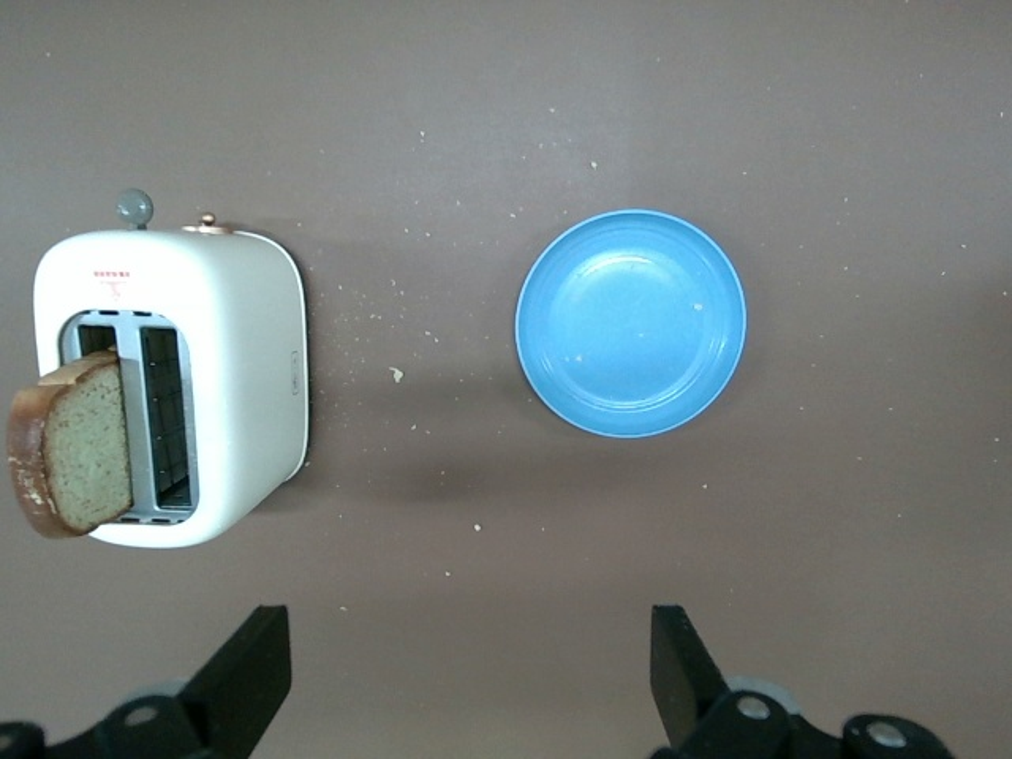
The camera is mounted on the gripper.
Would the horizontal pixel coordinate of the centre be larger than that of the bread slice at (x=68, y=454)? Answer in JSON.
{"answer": "yes"}
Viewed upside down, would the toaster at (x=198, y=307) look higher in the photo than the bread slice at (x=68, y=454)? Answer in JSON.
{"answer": "no"}
